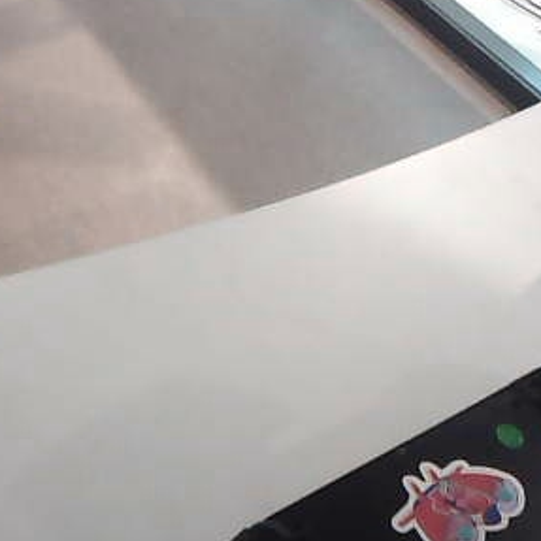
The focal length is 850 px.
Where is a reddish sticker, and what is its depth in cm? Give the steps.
Pixel: (460, 502)
Endpoints: (407, 494), (508, 523)
Apparent size = √((508 − 407)² + (523 − 494)²) = 105 px
True size ≈ 3.6 cm
Distance = focal length × true size / apparent size = 850 × 3.6 / 105 = 29.1 cm
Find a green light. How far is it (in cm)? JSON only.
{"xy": [511, 436], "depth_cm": 32.1}
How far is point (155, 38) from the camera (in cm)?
174.3
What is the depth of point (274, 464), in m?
0.327
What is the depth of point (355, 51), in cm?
184.3
